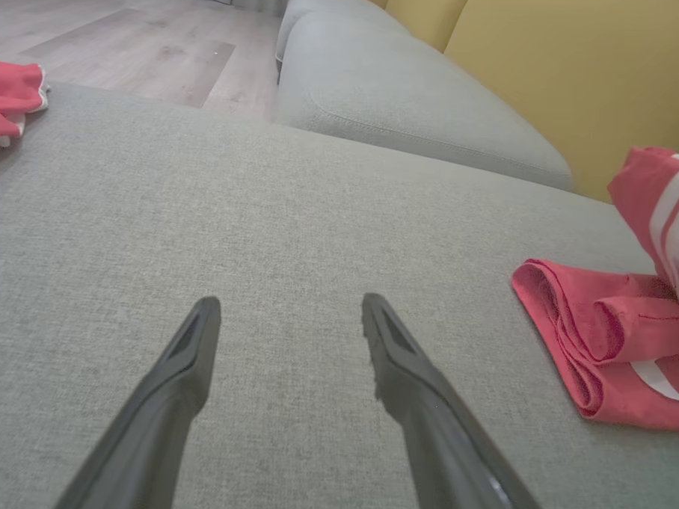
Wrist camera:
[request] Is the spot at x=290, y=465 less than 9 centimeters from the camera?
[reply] No
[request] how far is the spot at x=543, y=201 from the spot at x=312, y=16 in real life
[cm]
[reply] 122.4
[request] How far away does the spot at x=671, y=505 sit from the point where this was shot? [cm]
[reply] 19.3
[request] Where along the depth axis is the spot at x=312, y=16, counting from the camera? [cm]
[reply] 132.3
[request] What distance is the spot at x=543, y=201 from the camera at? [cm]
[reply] 43.8
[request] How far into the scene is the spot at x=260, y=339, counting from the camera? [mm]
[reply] 181
